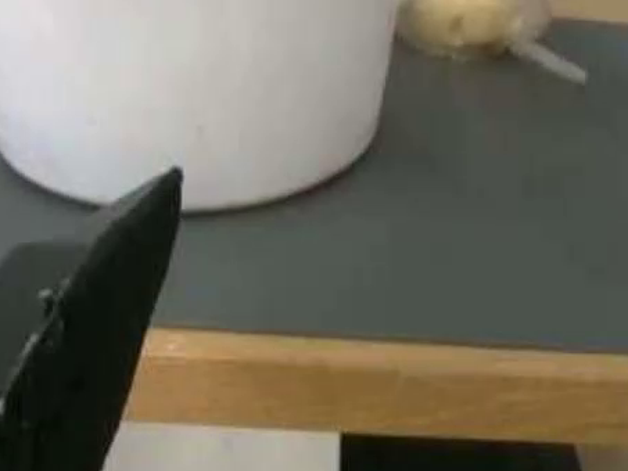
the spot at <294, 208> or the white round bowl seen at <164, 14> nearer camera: white round bowl seen at <164, 14>
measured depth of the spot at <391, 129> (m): 0.382
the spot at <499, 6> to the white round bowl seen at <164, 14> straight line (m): 0.274
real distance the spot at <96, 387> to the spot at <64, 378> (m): 0.009
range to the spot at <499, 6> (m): 0.452
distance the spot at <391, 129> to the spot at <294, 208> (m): 0.094
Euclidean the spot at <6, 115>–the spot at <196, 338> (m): 0.128
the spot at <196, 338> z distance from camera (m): 0.250
